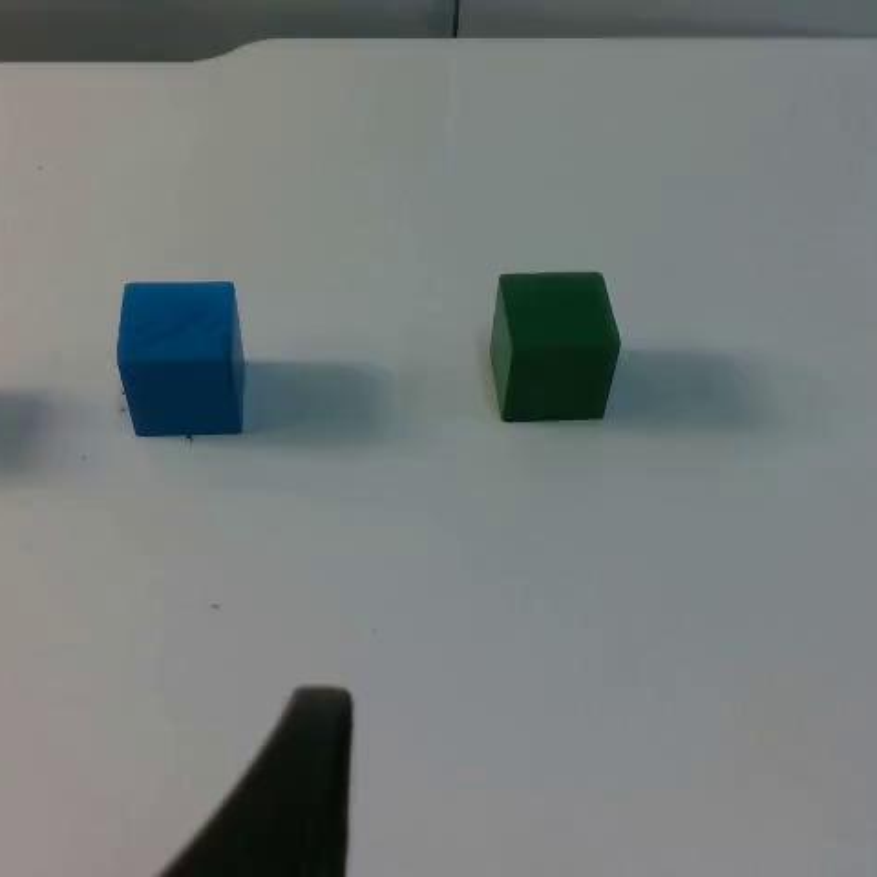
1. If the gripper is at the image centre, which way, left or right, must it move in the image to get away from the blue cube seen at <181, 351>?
right
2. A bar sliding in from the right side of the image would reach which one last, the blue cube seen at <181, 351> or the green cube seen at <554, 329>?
the blue cube
